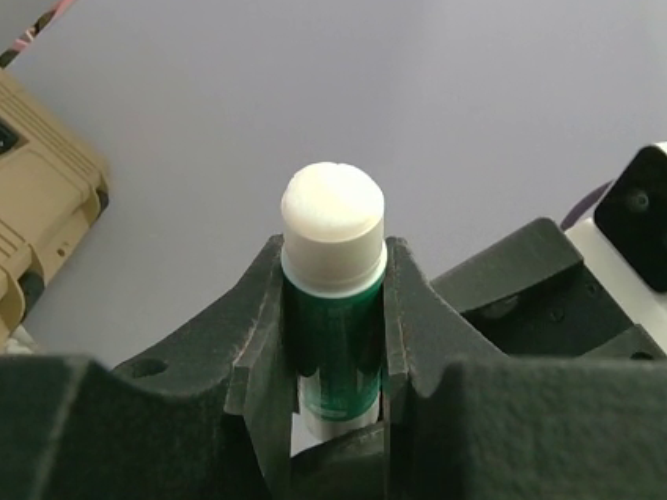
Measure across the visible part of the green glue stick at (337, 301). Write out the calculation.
True size ≈ 1.5 cm
Edges: (287, 301), (381, 301)
Size in the image = 381 - 287 = 94 px
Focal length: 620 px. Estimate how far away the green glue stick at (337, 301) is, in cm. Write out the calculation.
Distance = focal length · true size / size in the image = 620 · 1.5 / 94 = 9.9 cm
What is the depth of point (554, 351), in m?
0.204
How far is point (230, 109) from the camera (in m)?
0.826
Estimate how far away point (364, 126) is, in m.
0.805
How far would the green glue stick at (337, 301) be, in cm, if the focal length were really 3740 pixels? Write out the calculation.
Distance = focal length · true size / size in the image = 3740 · 1.5 / 94 = 59.7 cm
